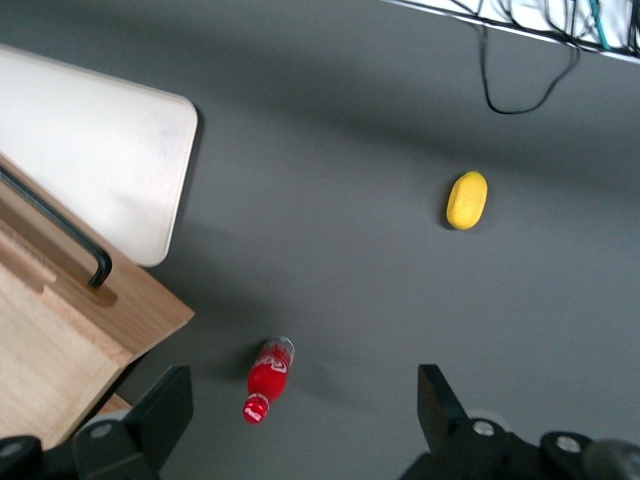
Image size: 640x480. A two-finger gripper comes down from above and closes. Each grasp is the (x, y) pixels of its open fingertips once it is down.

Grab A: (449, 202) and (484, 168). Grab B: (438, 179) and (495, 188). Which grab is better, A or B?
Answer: B

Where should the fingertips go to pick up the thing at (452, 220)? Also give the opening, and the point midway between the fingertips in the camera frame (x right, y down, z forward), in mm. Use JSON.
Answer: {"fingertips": [[441, 190], [485, 209]], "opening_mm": 75, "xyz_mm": [212, -61, 586]}

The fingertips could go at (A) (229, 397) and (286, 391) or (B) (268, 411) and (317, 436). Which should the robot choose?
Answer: A

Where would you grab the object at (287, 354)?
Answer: [[236, 382], [285, 409]]

